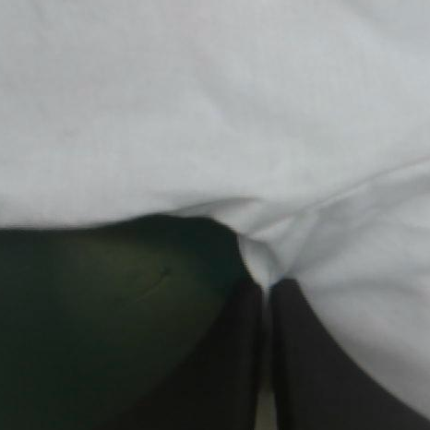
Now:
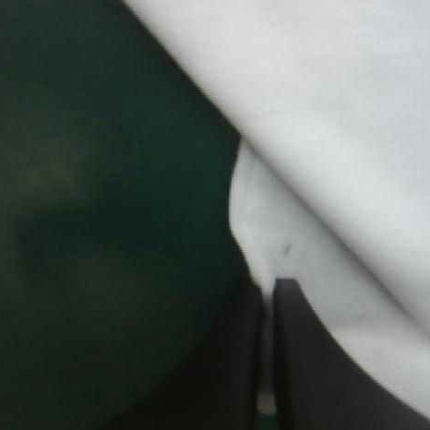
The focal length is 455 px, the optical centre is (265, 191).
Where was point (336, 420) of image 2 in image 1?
on the gripper
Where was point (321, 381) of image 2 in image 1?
on the gripper
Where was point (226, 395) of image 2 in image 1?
on the gripper
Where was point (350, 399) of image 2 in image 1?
on the gripper
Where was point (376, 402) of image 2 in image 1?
on the gripper
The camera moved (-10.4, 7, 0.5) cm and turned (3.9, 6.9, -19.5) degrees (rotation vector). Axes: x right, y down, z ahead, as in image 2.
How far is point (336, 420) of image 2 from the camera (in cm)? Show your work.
In image 1: it moves with the camera, so can't triangulate
Estimated depth: about 6.1 cm
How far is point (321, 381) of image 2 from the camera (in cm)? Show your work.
In image 1: it moves with the camera, so can't triangulate
Estimated depth: about 7.2 cm
